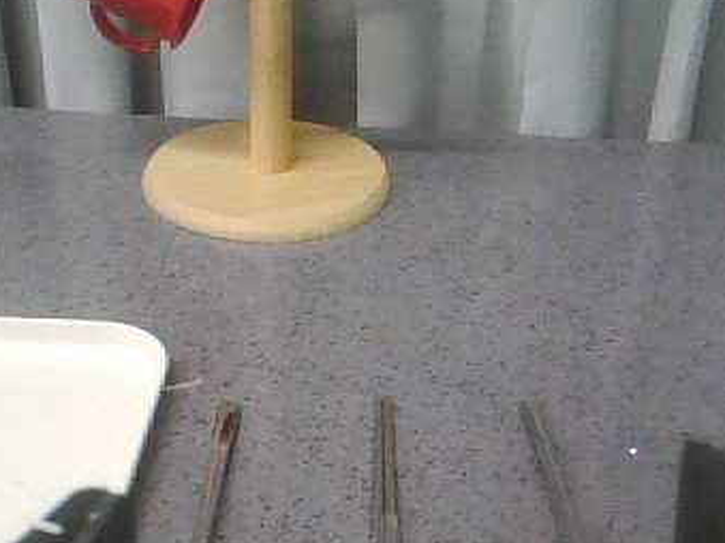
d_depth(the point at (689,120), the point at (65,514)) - 630 mm
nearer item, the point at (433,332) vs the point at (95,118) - The point at (433,332)
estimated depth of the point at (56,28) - 710 mm
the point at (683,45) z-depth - 703 mm
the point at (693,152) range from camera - 710 mm
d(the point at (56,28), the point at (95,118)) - 65 mm
